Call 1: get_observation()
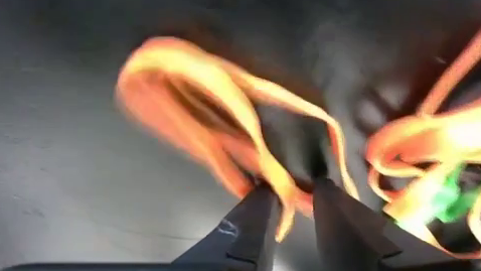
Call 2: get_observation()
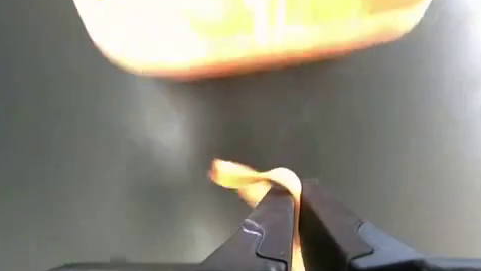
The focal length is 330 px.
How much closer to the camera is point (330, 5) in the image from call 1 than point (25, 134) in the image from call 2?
4.7 inches

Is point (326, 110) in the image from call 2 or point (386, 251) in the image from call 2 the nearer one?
point (386, 251) in the image from call 2

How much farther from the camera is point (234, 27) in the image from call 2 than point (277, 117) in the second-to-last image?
3.6 inches

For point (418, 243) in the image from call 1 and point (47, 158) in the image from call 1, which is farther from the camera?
point (47, 158) in the image from call 1

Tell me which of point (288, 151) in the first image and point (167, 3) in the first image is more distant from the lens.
point (288, 151) in the first image

